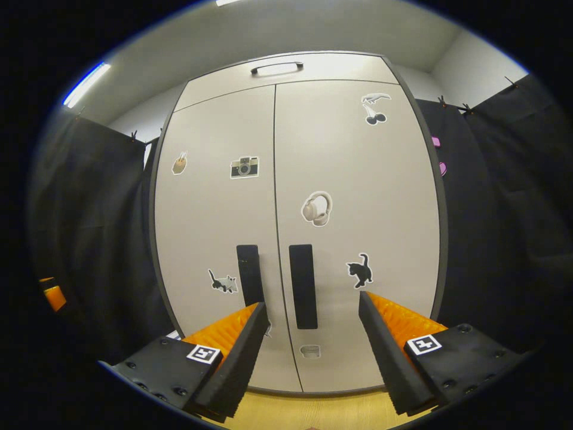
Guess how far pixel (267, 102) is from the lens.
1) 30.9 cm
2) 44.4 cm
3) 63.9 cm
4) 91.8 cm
1) 30.9 cm
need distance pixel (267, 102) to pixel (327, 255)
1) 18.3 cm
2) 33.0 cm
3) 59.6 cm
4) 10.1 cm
2) 33.0 cm
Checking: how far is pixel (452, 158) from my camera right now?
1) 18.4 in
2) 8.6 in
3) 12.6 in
3) 12.6 in
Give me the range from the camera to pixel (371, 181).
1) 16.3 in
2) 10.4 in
2) 10.4 in
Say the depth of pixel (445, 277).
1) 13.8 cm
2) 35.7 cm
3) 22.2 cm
3) 22.2 cm
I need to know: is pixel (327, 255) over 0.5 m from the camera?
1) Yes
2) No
2) No
